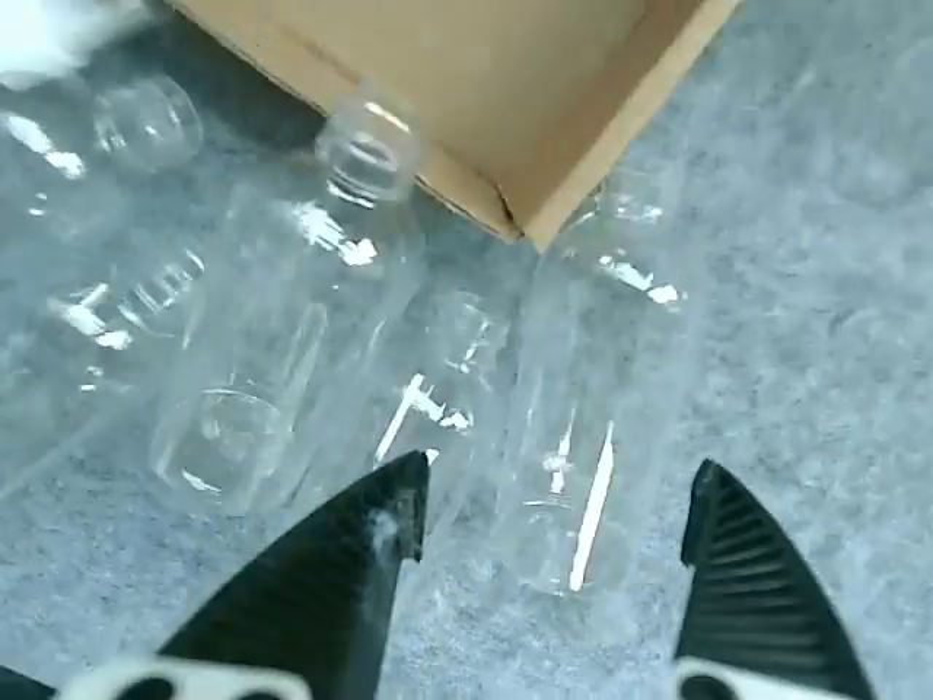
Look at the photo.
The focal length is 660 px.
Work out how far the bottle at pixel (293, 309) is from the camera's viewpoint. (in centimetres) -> 18.6cm, roughly.
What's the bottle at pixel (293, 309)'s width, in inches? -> Close to 2.0in.
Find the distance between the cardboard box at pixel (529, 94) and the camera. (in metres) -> 0.166m or so.
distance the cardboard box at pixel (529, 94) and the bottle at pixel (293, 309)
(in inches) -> Roughly 3.4in.
